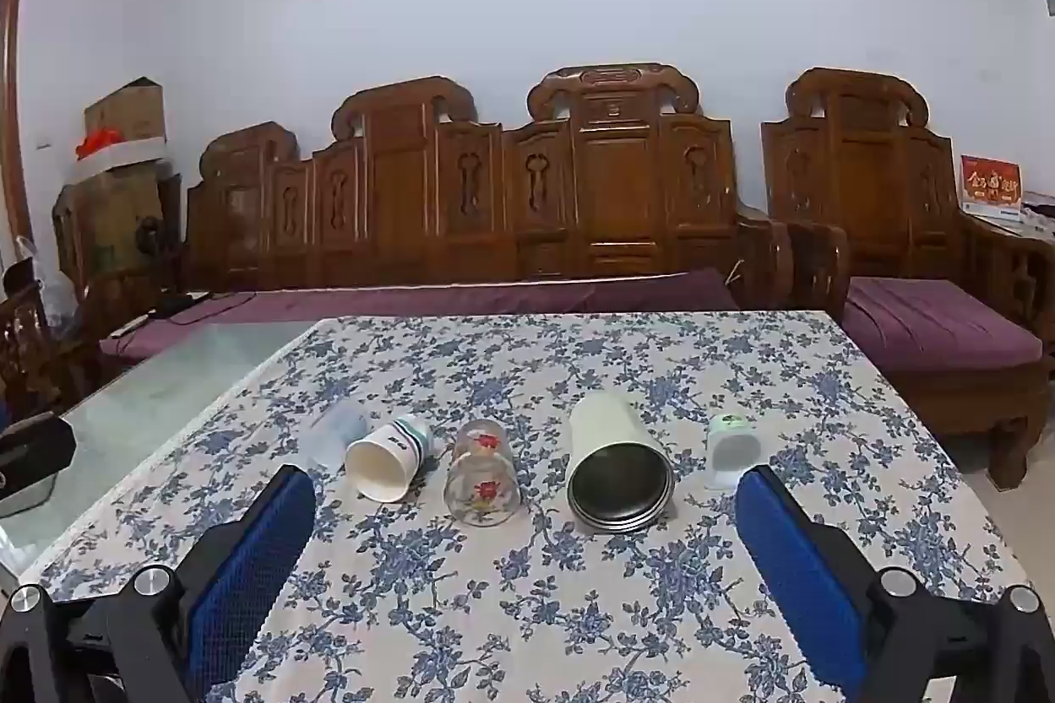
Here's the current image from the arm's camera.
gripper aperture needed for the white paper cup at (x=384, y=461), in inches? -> 2.5
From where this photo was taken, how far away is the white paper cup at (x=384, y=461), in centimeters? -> 47.3
